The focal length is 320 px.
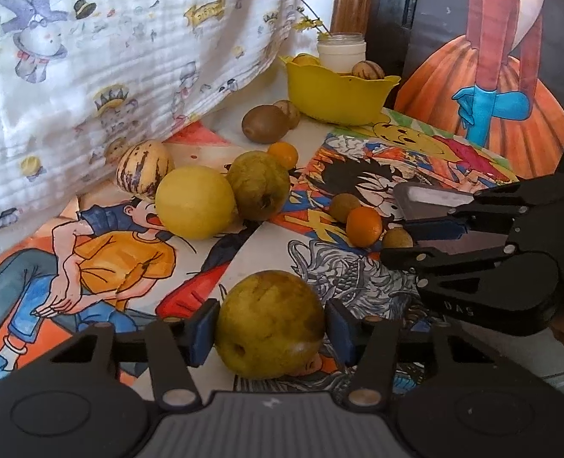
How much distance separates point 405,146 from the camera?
0.482 meters

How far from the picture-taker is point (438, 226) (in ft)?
0.754

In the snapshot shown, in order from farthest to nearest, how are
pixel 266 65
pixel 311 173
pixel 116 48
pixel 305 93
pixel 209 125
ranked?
1. pixel 305 93
2. pixel 266 65
3. pixel 209 125
4. pixel 311 173
5. pixel 116 48

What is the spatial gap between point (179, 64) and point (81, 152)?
125 mm

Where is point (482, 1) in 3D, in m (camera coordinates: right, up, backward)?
(0.542, 0.605, -0.553)

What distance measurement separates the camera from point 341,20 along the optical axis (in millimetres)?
548

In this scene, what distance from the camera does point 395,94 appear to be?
31.28 inches

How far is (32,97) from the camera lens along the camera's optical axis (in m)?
0.131

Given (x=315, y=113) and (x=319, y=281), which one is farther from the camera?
(x=315, y=113)

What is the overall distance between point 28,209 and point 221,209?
0.455ft

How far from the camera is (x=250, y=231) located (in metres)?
0.250

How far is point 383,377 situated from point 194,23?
30.2 centimetres

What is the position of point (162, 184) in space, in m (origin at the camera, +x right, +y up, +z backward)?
(-0.085, 0.032, -0.212)

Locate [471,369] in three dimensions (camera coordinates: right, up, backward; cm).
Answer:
(4.8, -3.5, -6.3)

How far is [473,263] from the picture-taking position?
0.155 meters

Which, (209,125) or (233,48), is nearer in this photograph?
(233,48)

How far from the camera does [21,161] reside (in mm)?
140

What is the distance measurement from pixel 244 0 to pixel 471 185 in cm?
39.3

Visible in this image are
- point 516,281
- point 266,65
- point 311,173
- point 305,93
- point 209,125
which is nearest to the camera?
point 516,281

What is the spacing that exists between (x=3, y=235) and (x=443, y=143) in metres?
0.671

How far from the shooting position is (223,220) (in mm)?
218

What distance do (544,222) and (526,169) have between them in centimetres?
88.5

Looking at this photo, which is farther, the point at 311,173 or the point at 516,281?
the point at 311,173
